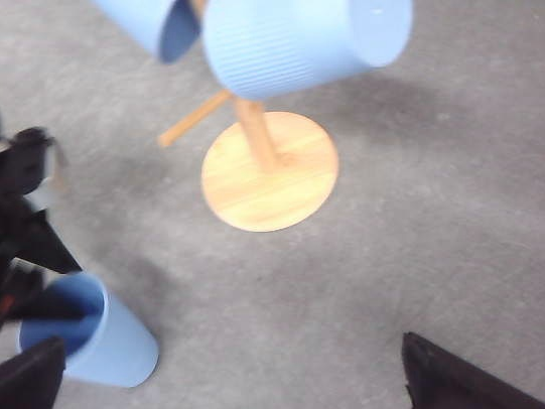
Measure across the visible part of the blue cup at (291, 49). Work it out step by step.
Real size ≈ 12.1 cm
Edges: (206, 49), (402, 49)
Size in pixels = 402 - 206 = 196 px
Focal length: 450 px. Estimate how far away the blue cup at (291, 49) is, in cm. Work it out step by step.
Distance = focal length × real size / size in pixels = 450 × 12.1 / 196 = 27.8 cm
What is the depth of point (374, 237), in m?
0.442
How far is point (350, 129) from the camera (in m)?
0.503
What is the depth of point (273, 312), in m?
0.434
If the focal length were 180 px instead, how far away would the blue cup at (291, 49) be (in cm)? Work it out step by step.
Distance = focal length × real size / size in pixels = 180 × 12.1 / 196 = 11.1 cm
